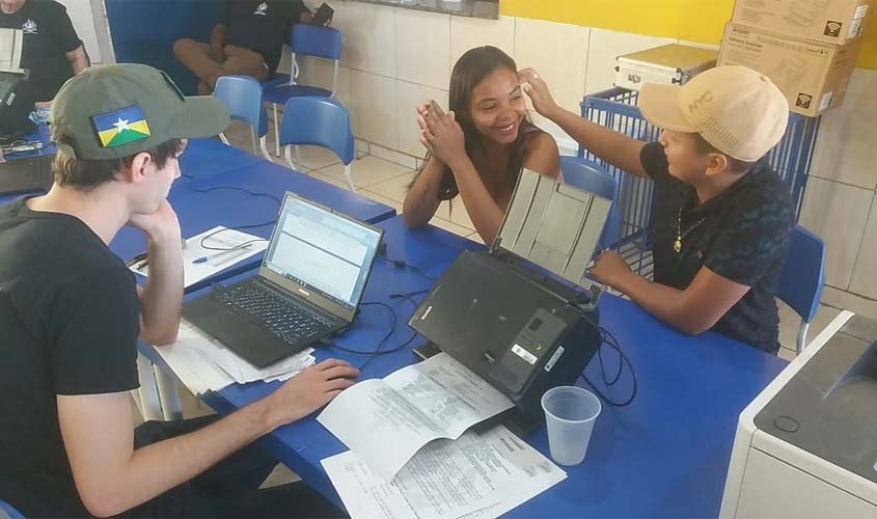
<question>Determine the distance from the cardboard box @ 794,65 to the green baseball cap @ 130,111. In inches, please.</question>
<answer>62.8</answer>
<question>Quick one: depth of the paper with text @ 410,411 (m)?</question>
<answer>1.476</answer>
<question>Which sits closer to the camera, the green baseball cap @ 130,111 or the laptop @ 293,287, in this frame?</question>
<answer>green baseball cap</answer>
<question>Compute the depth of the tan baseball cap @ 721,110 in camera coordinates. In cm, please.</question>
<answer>161.7</answer>
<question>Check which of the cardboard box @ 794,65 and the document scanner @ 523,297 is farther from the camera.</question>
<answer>cardboard box</answer>
